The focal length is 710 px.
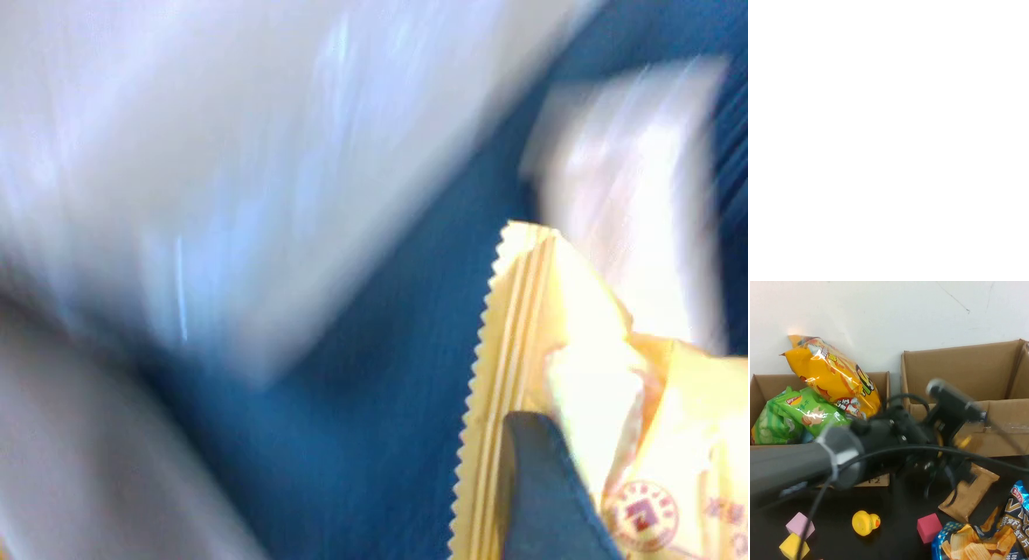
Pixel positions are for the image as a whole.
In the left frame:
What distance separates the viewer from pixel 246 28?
24.7cm

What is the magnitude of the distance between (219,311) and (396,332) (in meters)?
0.06

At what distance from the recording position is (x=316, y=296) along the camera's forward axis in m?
0.22

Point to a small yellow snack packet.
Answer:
(584, 387)

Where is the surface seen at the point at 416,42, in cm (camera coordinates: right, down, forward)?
(1.6, -8.5, 24.0)

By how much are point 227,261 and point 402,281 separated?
5.5cm

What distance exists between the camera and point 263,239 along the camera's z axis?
22.4 cm

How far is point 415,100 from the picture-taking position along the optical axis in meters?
0.23

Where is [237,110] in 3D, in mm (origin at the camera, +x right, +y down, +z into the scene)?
(-44, -62, 238)

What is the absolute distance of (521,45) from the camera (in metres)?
0.24

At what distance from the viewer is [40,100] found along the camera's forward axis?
9.63 inches

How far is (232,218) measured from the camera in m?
0.23

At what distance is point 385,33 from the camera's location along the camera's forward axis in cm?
24.2

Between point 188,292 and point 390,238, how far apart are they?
65 mm

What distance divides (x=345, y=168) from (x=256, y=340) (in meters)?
0.06
